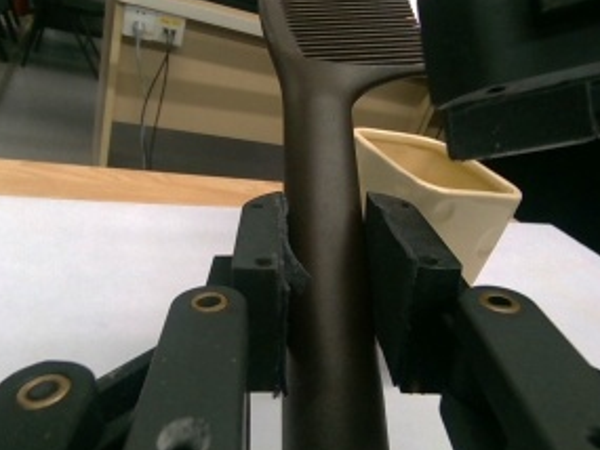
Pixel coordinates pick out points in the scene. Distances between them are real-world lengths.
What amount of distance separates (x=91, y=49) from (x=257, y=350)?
10.553 feet

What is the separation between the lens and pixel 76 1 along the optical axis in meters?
2.61

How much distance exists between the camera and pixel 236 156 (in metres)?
1.95

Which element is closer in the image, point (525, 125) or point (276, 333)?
point (276, 333)

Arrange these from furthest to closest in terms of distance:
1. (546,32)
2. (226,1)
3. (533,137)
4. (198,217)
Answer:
(226,1) > (198,217) > (533,137) > (546,32)

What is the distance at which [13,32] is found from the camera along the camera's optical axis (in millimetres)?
2722

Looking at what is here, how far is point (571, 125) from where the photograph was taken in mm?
130

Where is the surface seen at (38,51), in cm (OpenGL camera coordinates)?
(-170.4, 113.4, -286.6)

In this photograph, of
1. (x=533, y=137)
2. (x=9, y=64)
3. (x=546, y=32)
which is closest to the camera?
(x=546, y=32)

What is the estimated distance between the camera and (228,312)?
0.228ft

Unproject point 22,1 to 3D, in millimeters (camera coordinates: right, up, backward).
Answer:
(-1696, 1369, -2672)

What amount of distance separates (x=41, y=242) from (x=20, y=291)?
0.05 meters

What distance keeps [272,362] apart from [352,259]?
26 mm

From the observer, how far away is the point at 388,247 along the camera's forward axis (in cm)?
8.5

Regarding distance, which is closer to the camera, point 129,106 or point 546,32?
point 546,32

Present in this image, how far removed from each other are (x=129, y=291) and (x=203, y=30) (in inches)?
48.50

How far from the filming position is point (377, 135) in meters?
0.28

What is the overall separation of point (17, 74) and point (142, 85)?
152.5cm

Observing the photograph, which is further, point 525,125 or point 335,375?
point 525,125

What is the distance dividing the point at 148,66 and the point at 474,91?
142.0 centimetres

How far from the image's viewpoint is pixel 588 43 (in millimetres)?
70

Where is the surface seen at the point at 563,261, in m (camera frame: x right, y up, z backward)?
(0.273, -0.038, -0.487)

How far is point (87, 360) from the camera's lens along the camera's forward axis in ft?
0.68
